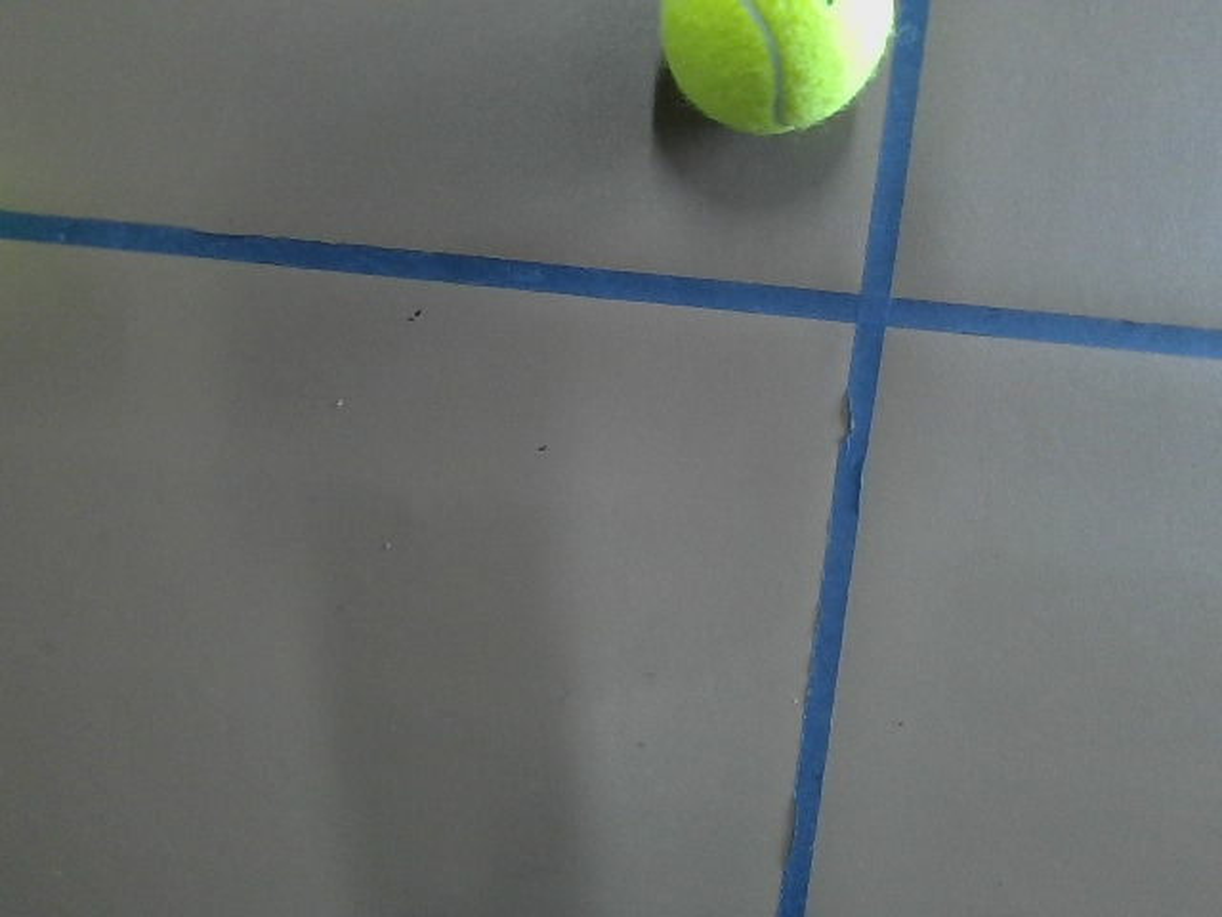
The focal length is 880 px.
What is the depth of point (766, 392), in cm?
31.2
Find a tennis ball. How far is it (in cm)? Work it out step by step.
Position in the image: (760, 65)
Edge pixels: (669, 66), (877, 66)
Span in pixels = 877 - 669 = 208 px
True span ~ 6.1 cm
Distance from the camera = focal length * true span / span in pixels = 880 * 6.1 / 208 = 25.8 cm
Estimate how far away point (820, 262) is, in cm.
30.6
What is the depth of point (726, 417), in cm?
31.3
